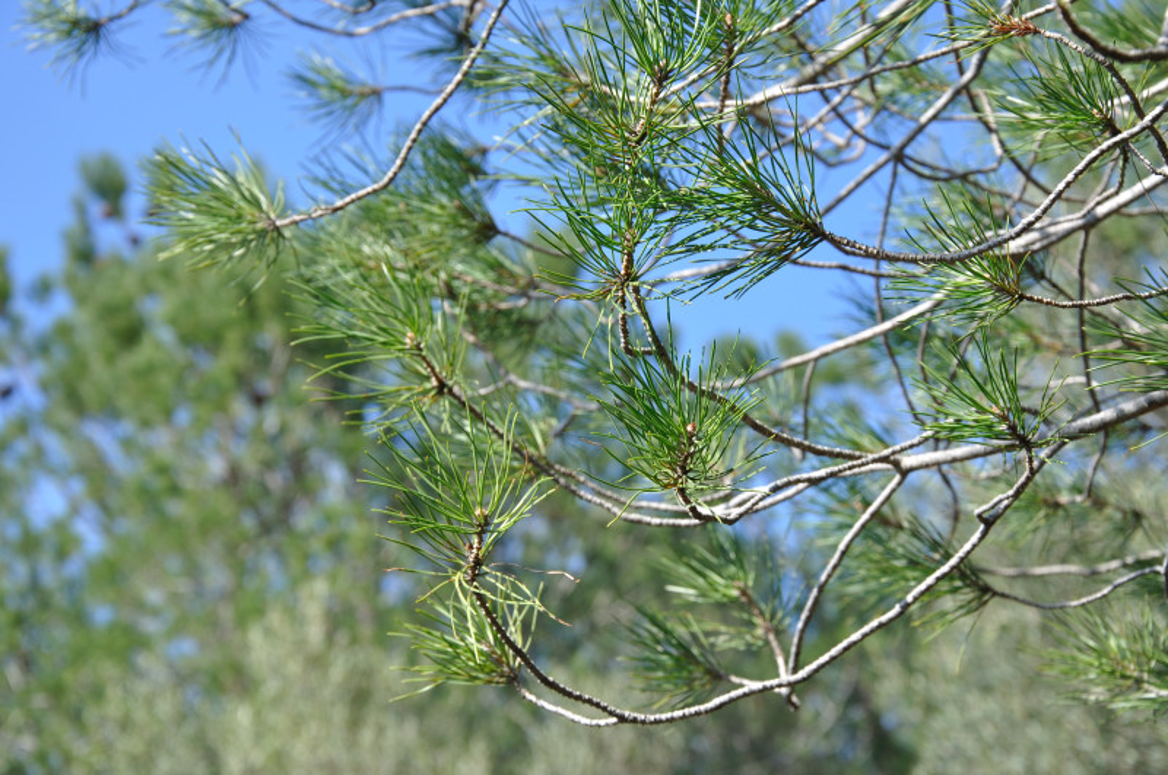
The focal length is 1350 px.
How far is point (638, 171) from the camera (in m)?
0.88
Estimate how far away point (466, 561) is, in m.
0.93
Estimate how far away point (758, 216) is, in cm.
87.2
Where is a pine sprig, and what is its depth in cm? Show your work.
Location: (675, 426)
Opposite edges: (613, 371), (733, 483)
Size in the image = √((733 − 613)² + (483 − 371)²) = 164 px
Physical size ≈ 11.0 cm
Depth = focal length × physical size ÷ size in the image = 1350 × 11.0 ÷ 164 = 90.5 cm
